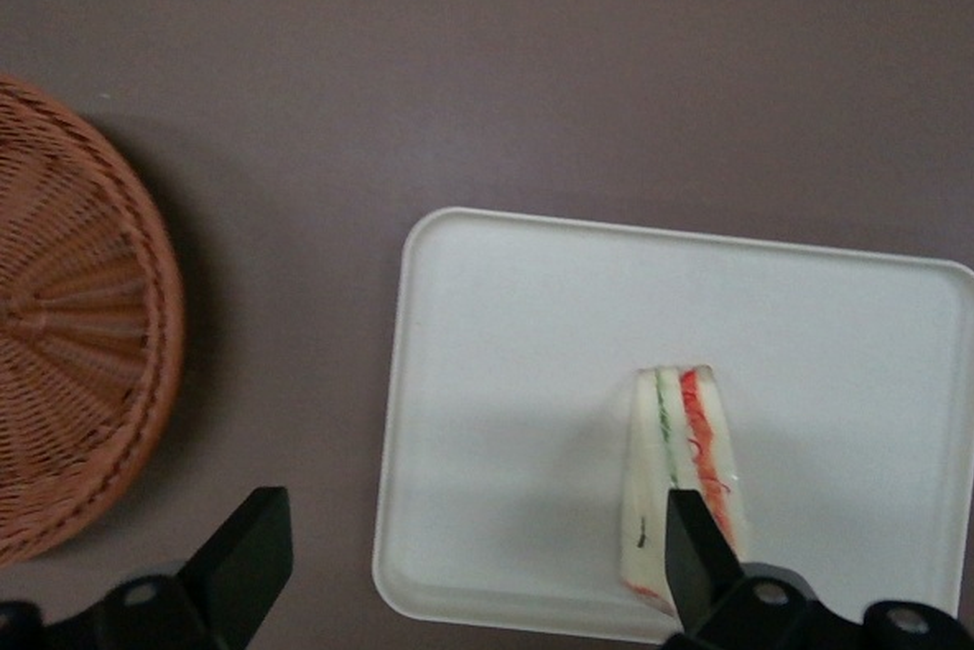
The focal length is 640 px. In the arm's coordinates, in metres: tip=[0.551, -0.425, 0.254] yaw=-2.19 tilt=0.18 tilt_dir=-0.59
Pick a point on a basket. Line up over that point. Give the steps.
Basket: pixel (89, 275)
Where the gripper would land: (512, 378)
Offset right in the image ≈ -0.266 m
Offset up in the image ≈ 0.068 m
Image right, in the arm's axes = (cos(yaw), sin(yaw)) = (cos(-2.19), sin(-2.19)) = (-0.580, -0.814)
Image up, in the arm's axes = (-sin(yaw), cos(yaw)) = (0.814, -0.580)
Move = offset right * image right + offset up * image up = -0.266 * (-0.580, -0.814) + 0.068 * (0.814, -0.580) = (0.210, 0.177) m
New position = tip + move = (0.551, -0.425) + (0.210, 0.177) = (0.761, -0.248) m
Distance to move = sqrt(0.210^2 + 0.177^2) = 0.275 m
Lined up to begin with (within 0.02 m)? 0.275 >= 0.02, so no
